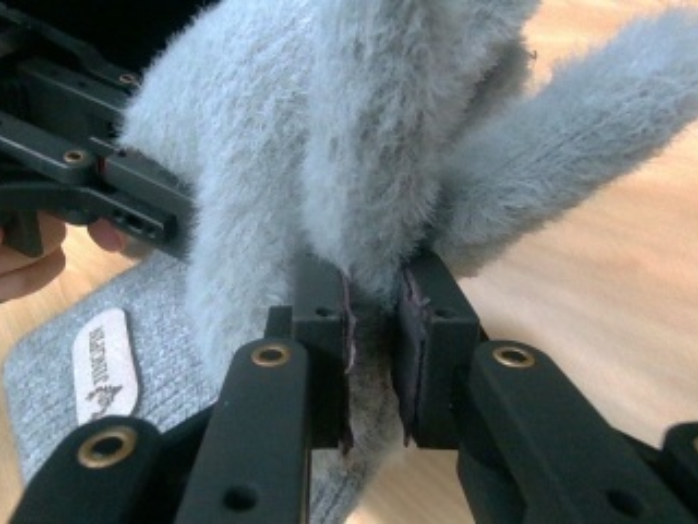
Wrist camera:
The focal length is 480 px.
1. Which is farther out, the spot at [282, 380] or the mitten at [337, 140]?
The mitten at [337, 140]
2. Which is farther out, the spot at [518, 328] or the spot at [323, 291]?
The spot at [518, 328]
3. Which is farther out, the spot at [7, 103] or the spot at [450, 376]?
The spot at [7, 103]
